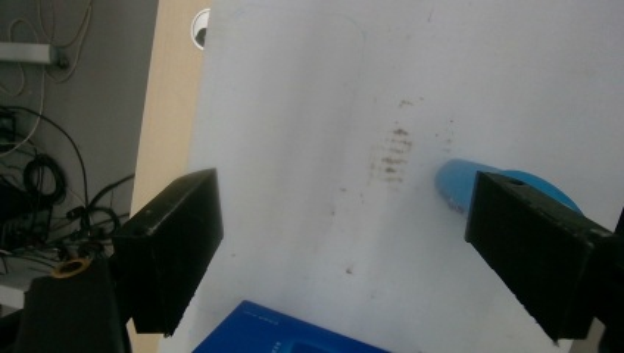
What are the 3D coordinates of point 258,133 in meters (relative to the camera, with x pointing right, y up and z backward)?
(-0.068, 0.055, -0.404)

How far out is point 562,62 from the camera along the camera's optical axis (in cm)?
32.5

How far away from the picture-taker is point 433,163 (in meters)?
0.363

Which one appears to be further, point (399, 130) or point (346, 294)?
point (346, 294)

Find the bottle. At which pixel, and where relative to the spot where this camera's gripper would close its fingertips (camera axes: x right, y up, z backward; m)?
[455, 181], offset (0.118, 0.003, -0.170)

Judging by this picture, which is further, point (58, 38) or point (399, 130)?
point (58, 38)

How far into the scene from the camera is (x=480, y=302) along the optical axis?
1.203ft

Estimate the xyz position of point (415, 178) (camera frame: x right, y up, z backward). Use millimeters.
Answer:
(119, -2, -369)

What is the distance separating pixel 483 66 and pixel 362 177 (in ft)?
0.578

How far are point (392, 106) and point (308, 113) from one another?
0.324 ft

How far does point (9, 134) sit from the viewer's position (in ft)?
4.879

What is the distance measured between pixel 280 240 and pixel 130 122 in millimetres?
1222

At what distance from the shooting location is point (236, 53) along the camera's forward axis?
39.9cm

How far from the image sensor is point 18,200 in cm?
145.6

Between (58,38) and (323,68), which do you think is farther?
(58,38)

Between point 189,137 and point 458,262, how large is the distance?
382 mm

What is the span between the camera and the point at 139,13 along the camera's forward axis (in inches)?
50.47

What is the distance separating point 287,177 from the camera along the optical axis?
0.401m
